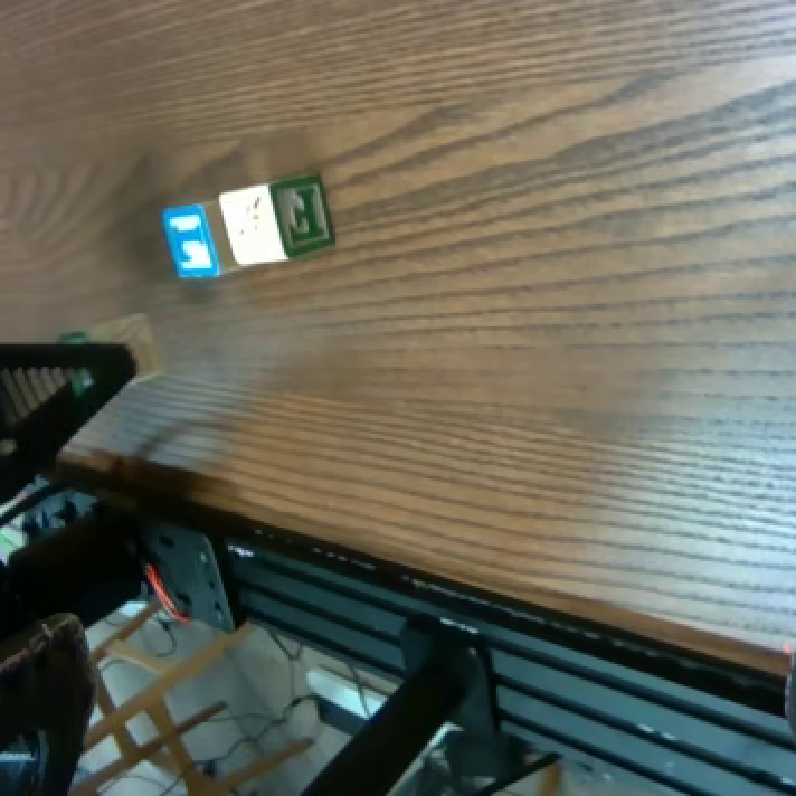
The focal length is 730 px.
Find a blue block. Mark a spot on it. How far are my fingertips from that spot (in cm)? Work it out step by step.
Where the fingertips would meet: pixel (434, 657), depth ≈ 9.5 cm
Blue block: pixel (186, 224), depth ≈ 31.5 cm
Forward = object depth - fingertip depth = 31.5 - 9.5 = 22.0 cm
Right of the fingertips ≈ -10.8 cm
Down from the fingertips ≈ -10.7 cm
Straight-line distance = √(forward² + right² + down²) = √(22.0² + (-10.8)² + (-10.7)²) = 26.7 cm
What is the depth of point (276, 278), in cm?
33.4
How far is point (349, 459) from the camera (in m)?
0.349
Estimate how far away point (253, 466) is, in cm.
39.8
